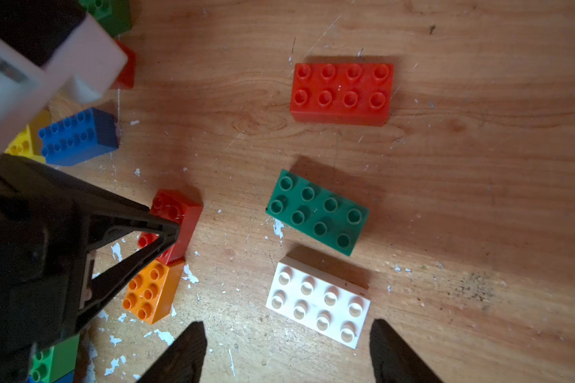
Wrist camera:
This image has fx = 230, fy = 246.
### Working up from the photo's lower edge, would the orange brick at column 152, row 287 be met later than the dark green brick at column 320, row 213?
No

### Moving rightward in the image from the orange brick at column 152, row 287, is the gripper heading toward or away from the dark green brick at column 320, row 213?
Toward

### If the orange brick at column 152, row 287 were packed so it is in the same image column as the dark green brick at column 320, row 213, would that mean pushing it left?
No

